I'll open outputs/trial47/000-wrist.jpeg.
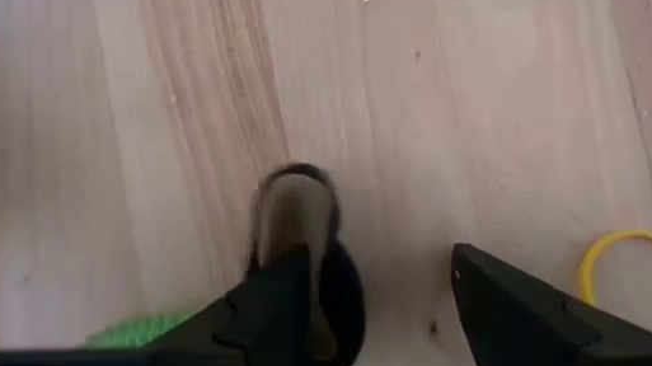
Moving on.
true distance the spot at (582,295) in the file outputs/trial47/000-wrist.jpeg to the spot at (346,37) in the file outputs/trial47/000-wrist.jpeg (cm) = 9.1
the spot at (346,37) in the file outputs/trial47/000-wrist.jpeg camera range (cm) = 11.0
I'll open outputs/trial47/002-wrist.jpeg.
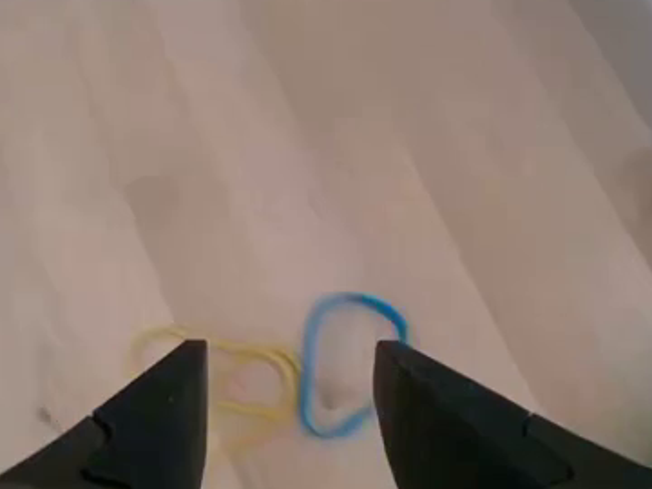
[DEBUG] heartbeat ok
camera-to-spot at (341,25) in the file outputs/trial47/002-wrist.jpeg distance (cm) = 32.5
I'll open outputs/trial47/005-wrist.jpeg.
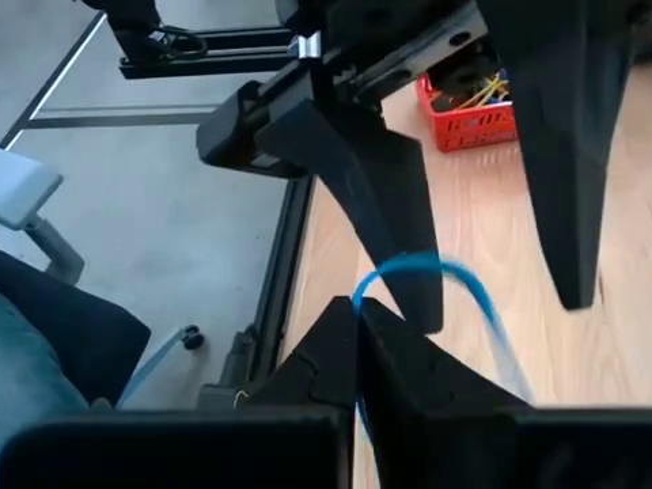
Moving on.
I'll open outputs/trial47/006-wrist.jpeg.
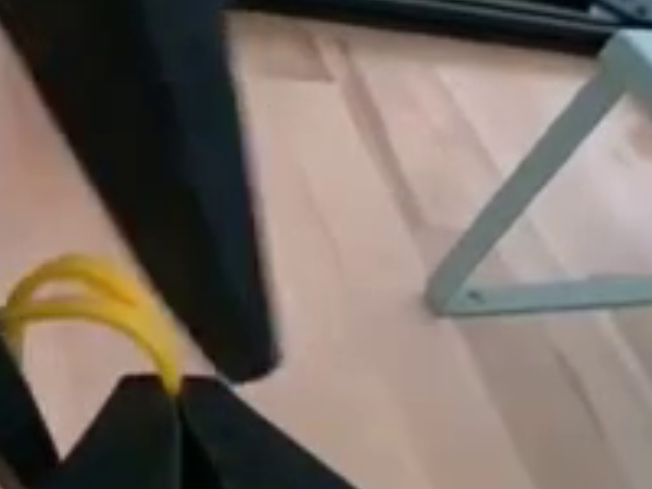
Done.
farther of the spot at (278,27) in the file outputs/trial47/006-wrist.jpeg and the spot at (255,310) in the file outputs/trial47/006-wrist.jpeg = spot at (278,27) in the file outputs/trial47/006-wrist.jpeg
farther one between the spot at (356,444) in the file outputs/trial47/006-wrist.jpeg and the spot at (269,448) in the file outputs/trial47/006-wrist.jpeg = spot at (356,444) in the file outputs/trial47/006-wrist.jpeg
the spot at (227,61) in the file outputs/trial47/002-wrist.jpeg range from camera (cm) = 30.1
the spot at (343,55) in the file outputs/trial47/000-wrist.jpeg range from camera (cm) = 11.0
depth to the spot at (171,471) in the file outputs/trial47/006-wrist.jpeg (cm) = 8.1
